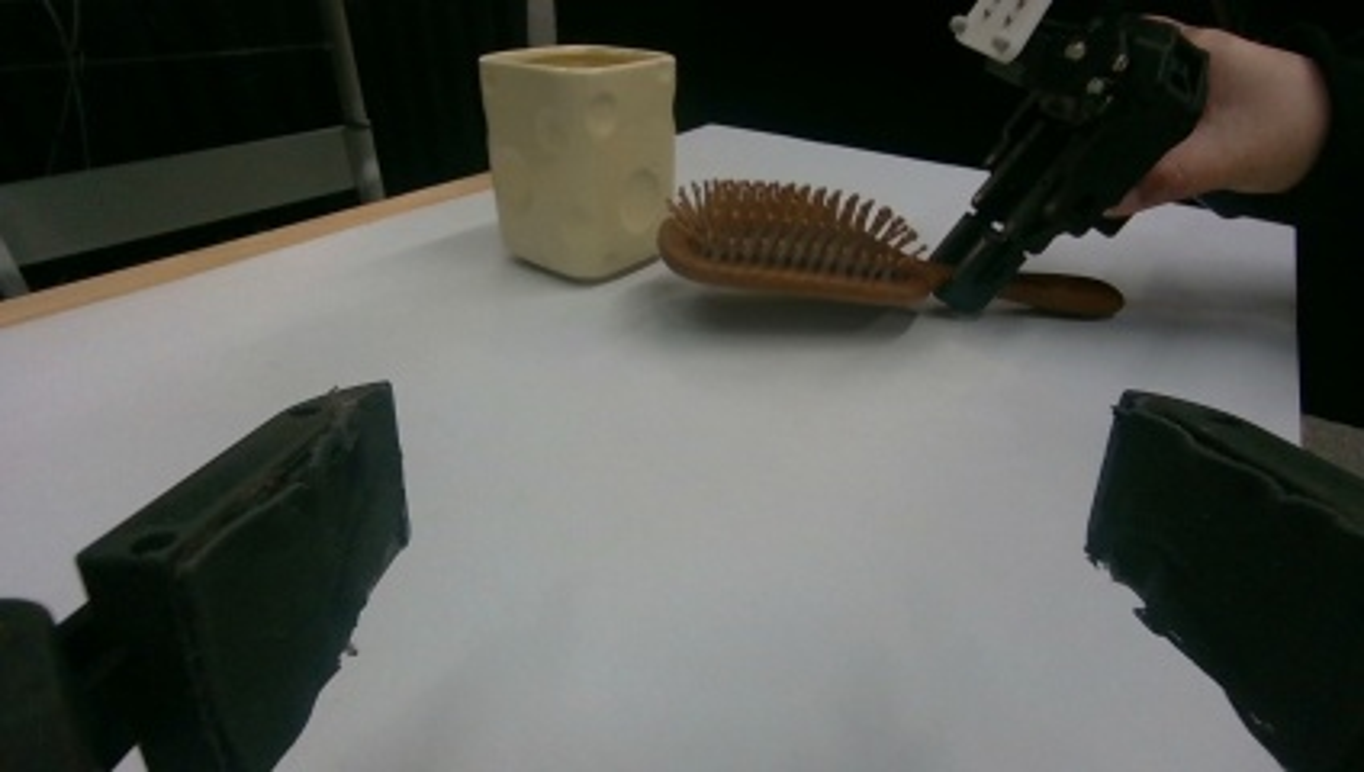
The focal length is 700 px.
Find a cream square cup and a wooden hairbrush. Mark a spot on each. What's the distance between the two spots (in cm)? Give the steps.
Cream square cup: pixel (574, 98), depth ~ 32.7 cm
Wooden hairbrush: pixel (773, 236), depth ~ 32.6 cm
Offset across the image ~ 11.4 cm
Depth offset = 32.7 - 32.6 = 0.1 cm
Straight-line distance = sqrt(offset across the image**2 + depth offset**2) = sqrt(11.4**2 + 0.1**2) = 11.4 cm
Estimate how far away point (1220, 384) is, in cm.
31.0
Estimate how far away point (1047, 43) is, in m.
0.28
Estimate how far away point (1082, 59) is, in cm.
28.1
